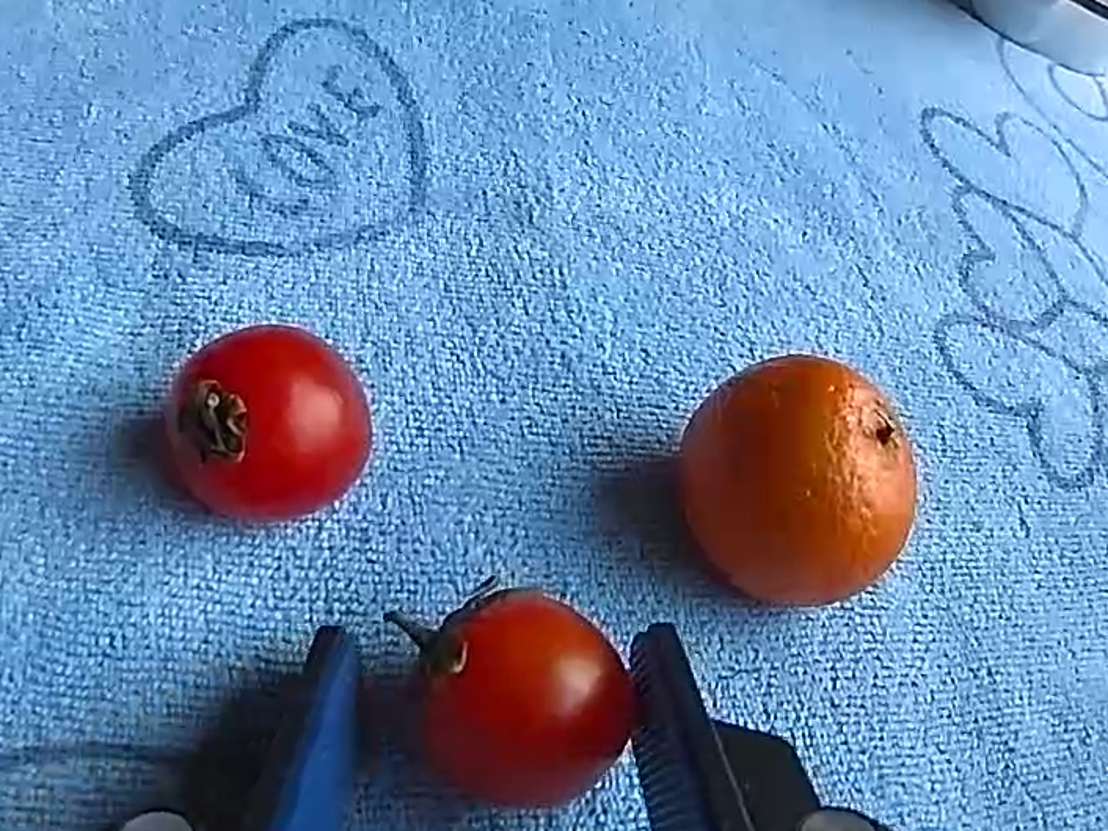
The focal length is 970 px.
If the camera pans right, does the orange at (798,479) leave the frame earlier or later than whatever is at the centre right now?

later

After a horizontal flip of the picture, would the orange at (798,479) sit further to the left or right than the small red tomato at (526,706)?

left

